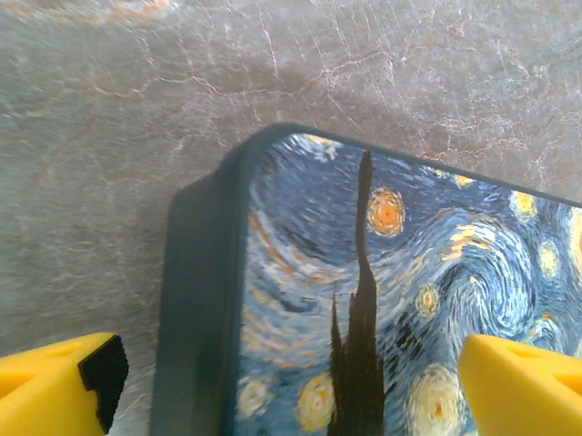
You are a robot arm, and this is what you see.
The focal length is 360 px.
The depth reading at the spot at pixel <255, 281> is 7.1 cm.
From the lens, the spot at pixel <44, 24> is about 12.0 cm away.
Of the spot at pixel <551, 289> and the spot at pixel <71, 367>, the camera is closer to the spot at pixel <71, 367>.
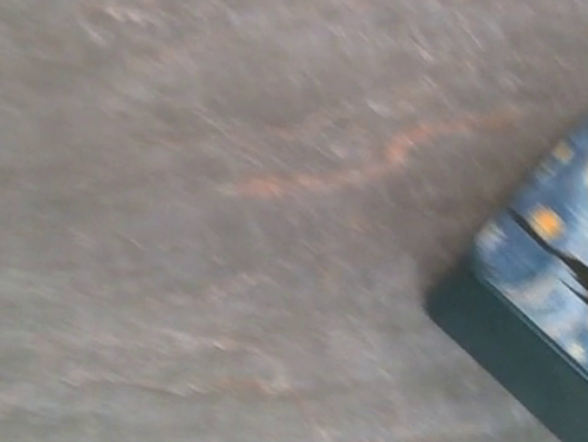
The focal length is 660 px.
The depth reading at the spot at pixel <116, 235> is 32.7 cm.
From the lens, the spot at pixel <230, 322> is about 31.7 cm away.
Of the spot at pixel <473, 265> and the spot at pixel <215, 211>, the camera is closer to the spot at pixel <473, 265>.
